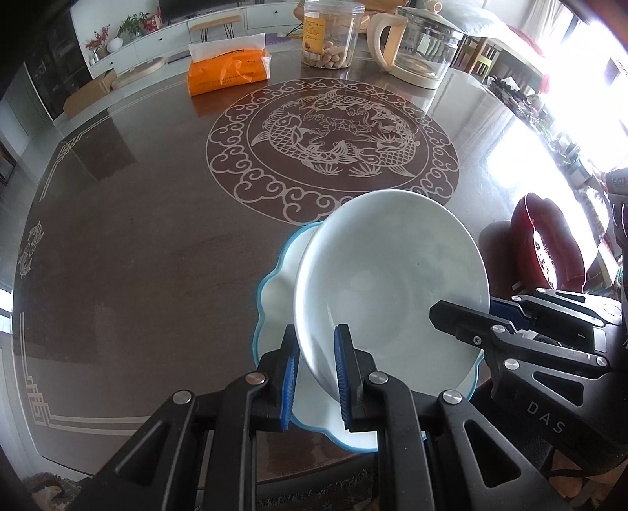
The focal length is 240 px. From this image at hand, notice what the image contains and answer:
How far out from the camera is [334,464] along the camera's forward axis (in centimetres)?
15.8

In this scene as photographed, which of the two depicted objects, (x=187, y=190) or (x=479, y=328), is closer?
(x=479, y=328)

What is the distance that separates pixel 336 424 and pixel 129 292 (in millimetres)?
222

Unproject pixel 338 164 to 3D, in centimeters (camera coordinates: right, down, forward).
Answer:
(2.3, -12.1, 25.9)

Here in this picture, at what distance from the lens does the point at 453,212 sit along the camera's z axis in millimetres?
254

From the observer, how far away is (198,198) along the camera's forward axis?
230mm

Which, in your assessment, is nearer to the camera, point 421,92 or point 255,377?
point 255,377

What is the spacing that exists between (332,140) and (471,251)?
8.96 inches

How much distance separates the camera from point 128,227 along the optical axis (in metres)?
0.211

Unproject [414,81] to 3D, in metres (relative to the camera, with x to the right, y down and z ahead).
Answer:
(0.204, -0.397, 0.365)

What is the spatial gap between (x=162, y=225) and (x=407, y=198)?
23.4 cm

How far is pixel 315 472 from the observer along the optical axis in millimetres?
154

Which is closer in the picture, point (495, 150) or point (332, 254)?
point (332, 254)

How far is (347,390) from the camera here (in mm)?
74

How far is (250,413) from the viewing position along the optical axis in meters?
0.061

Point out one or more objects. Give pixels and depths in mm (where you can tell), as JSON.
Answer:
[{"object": "glass kettle", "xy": [420, 51]}, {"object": "white bowl", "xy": [392, 275], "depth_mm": 143}, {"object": "scalloped blue-rimmed plate", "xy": [274, 298], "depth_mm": 152}, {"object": "red flower-shaped tray", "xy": [545, 244]}, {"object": "orange tissue pack", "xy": [227, 74], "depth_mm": 285}, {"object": "snack jar", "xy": [329, 35]}]

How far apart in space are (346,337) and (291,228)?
14.5 centimetres

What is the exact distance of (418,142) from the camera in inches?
11.53
